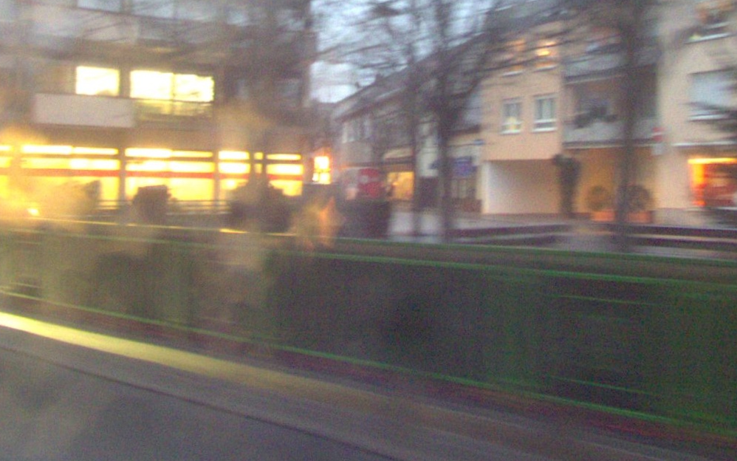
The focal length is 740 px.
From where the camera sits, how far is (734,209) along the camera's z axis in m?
12.4

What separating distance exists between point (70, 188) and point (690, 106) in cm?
2292

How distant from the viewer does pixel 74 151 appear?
2713 cm

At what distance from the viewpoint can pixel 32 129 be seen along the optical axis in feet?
85.7

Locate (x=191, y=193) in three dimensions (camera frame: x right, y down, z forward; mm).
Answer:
(-7311, -1448, 29712)

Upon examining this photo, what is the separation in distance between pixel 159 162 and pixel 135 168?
5.17 m

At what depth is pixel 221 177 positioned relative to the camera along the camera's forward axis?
98.9 feet

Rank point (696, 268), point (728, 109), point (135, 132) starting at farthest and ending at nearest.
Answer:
point (135, 132)
point (728, 109)
point (696, 268)

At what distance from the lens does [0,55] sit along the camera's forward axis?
25031 mm

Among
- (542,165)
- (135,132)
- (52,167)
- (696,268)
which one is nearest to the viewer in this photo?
(696,268)

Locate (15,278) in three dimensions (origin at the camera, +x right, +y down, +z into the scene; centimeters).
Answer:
(-392, 52, 789)

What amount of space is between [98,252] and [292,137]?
22893 mm

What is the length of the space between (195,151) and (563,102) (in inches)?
628

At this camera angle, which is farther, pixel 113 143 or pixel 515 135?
pixel 515 135

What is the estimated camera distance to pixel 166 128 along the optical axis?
89.1 feet

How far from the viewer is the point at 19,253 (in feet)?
25.9

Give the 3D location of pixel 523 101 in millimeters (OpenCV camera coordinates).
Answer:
(7043, -5824, 34583)

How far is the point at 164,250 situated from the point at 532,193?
32.9 metres

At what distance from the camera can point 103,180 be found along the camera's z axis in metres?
27.9

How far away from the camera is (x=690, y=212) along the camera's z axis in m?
27.5

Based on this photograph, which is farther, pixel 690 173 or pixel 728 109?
pixel 690 173

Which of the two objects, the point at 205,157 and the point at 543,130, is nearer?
the point at 205,157

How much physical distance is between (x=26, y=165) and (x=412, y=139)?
21238mm
